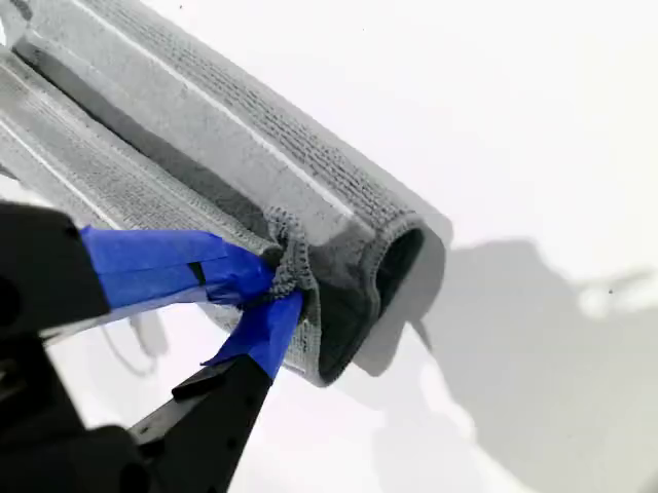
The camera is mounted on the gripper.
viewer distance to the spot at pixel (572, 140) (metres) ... 0.130
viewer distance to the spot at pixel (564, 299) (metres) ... 0.141
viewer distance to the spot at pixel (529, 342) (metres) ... 0.150
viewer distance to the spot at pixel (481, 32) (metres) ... 0.135
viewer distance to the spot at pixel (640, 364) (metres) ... 0.135
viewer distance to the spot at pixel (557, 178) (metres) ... 0.134
